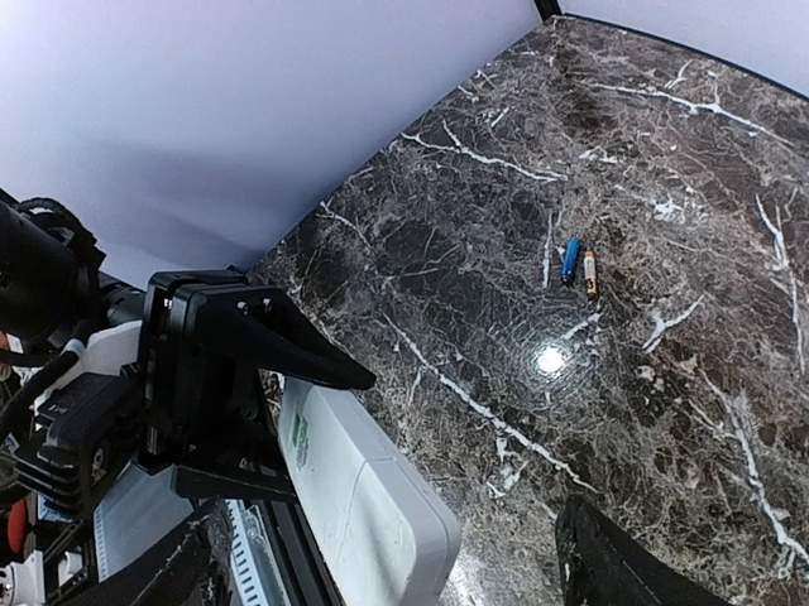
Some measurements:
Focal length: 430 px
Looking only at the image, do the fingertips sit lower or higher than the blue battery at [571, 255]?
Lower.
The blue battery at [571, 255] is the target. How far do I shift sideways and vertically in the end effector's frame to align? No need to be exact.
16 centimetres right, 3 centimetres down.
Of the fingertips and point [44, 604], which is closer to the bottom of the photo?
Point [44, 604].
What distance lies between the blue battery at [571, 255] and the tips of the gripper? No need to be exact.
33 centimetres.
